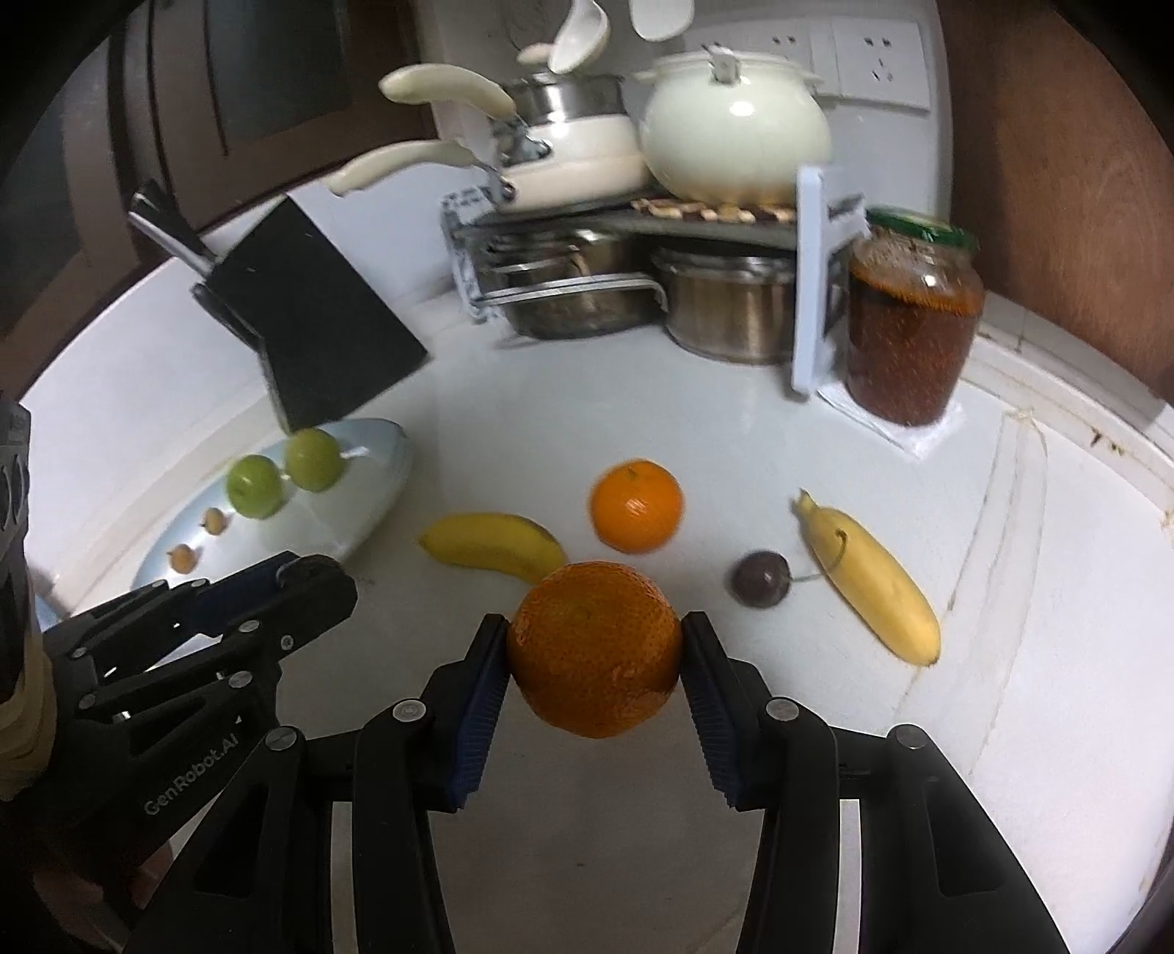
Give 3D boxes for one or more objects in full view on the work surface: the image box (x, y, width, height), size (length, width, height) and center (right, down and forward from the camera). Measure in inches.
yellow banana: [796, 491, 145, 175], [3.9, 0.9, 1.1], [4.9, 1.9, 6.8] in

